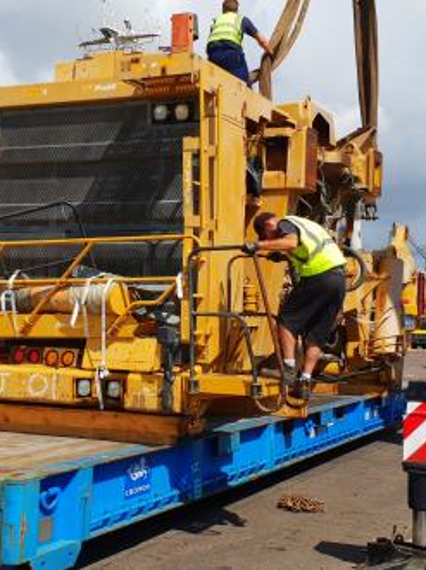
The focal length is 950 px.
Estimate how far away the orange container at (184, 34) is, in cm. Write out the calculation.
Opposite edges: (183, 12), (184, 52)
Physical span ≈ 31.8 cm
Apparent span = √((184 − 183)² + (52 − 12)²) = 40 px
Distance from the camera = focal length × physical span ÷ apparent span = 950 × 31.8 ÷ 40 = 755.2 cm
